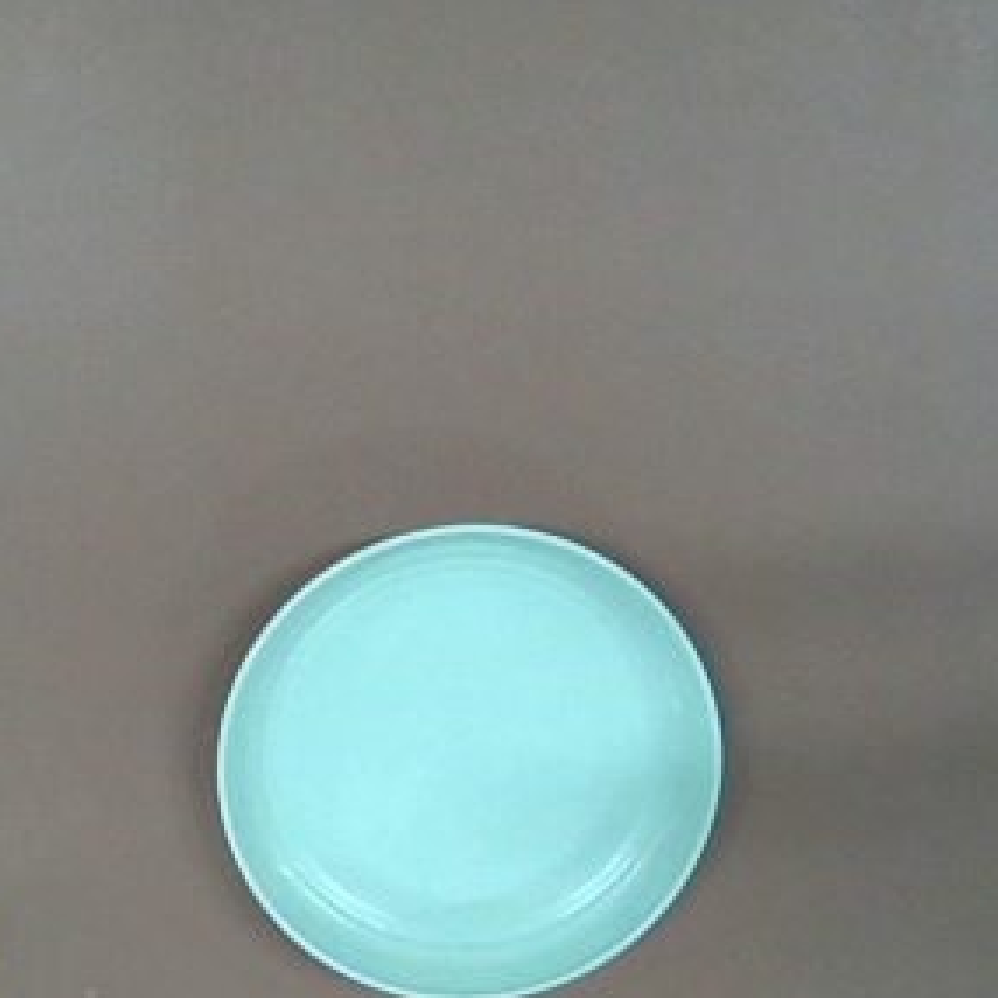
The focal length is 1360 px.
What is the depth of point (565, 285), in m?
0.510
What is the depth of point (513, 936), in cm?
57.0
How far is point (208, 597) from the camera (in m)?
0.539
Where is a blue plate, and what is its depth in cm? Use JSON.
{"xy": [474, 758], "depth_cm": 55.5}
